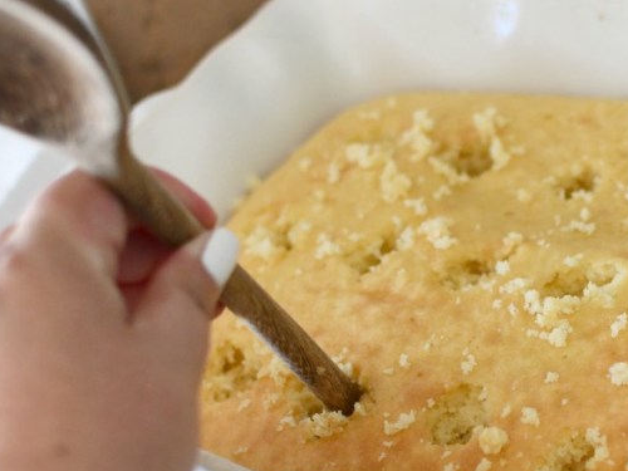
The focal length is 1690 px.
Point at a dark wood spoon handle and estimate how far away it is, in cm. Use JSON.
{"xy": [235, 288], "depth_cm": 48.0}
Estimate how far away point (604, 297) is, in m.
0.547
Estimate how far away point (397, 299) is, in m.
0.576
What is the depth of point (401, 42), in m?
0.695
